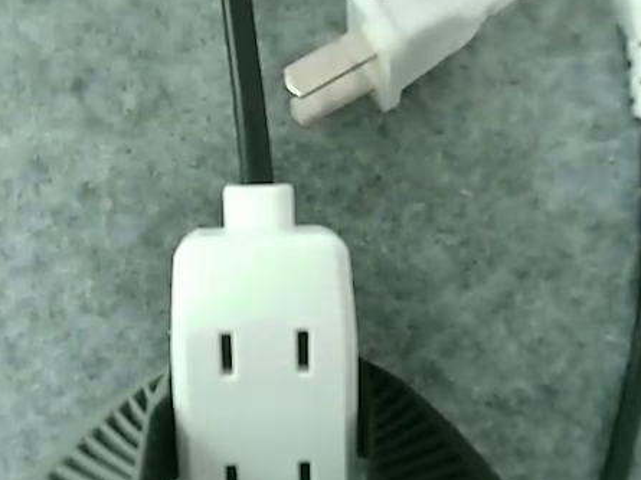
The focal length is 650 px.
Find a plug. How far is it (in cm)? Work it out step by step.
Pixel: (264, 348)
Opposite edges: (172, 358), (356, 358)
Size in pixels = 356 - 172 = 184 px
Physical size ~ 2.6 cm
Depth = focal length * physical size / size in pixels = 650 * 2.6 / 184 = 9.2 cm
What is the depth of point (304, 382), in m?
0.092
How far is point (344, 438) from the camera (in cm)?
9.3
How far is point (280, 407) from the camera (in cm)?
9.2
